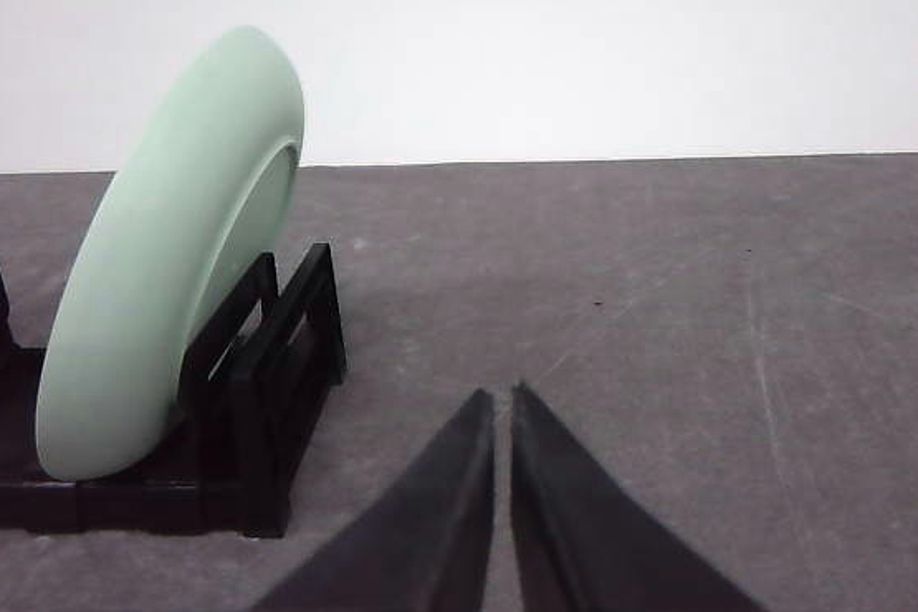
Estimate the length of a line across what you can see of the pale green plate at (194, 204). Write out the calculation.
Physical size ~ 17.3 cm
Edge pixels: (46, 468), (282, 54)
Size in the image = sqrt((282 - 46)**2 + (468 - 54)**2) = 477 px
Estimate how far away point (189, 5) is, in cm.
68.7
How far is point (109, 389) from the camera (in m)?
0.24
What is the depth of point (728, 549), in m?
0.29
